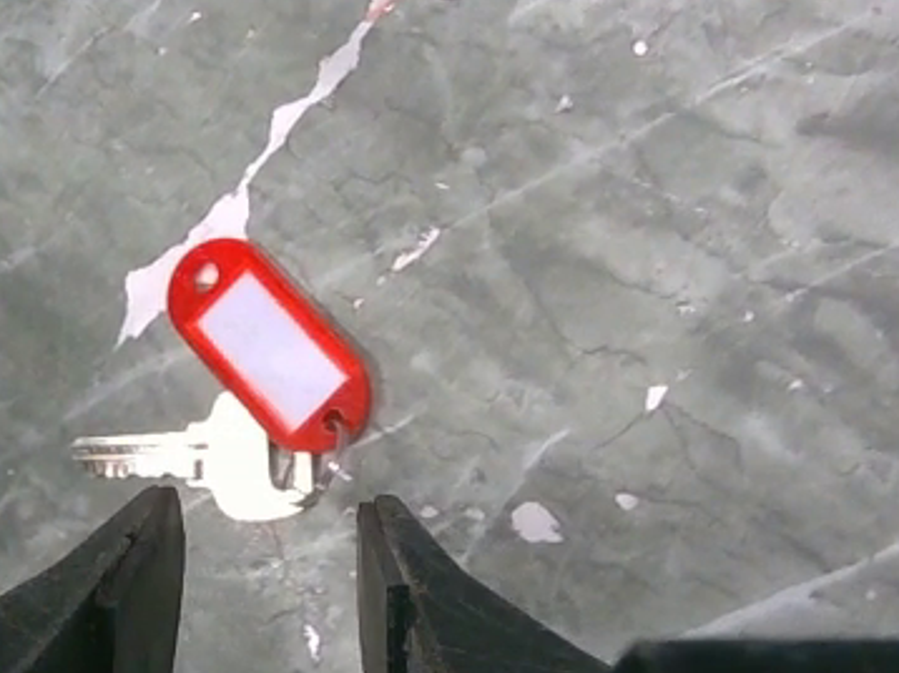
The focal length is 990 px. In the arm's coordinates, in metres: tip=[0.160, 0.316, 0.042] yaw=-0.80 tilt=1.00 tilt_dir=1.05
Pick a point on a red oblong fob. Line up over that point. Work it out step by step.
Red oblong fob: pixel (264, 337)
Going straight down, the gripper lands at: (361, 496)
Error right in the picture: about -0.017 m
Error up in the picture: about 0.029 m
Picture right, in the arm's axes = (cos(yaw), sin(yaw)) = (cos(-0.80), sin(-0.80)) = (0.697, -0.717)
Picture up, in the arm's axes = (-sin(yaw), cos(yaw)) = (0.717, 0.697)
Move = error right * picture right + error up * picture up = -0.017 * (0.697, -0.717) + 0.029 * (0.717, 0.697) = (0.009, 0.032) m
Target = tip + move = (0.160, 0.316) + (0.009, 0.032) = (0.169, 0.348) m
Length of the move = sqrt(0.009^2 + 0.032^2) = 0.033 m
Lined up before moving (within 0.02 m)? 0.033 >= 0.02, so no
